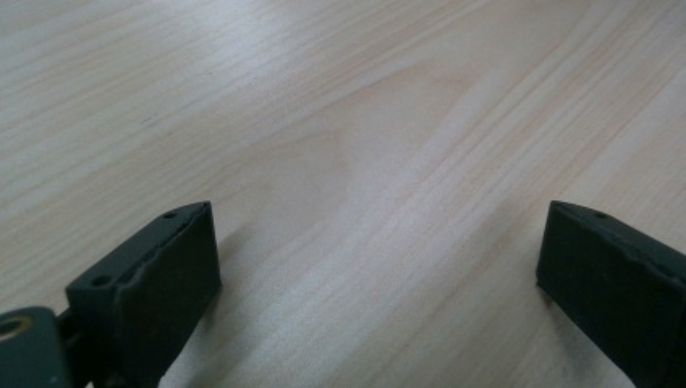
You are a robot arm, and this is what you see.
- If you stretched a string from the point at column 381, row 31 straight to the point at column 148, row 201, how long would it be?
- Straight line: 11.1 cm.
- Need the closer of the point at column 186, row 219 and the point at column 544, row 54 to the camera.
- The point at column 186, row 219, by the look of it.
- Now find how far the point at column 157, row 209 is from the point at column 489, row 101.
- About 12.1 cm.
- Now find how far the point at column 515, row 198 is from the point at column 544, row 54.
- roughly 7.0 cm
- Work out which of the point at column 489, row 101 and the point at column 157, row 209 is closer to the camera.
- The point at column 157, row 209 is nearer.
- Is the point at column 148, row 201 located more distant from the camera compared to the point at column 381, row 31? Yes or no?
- No.
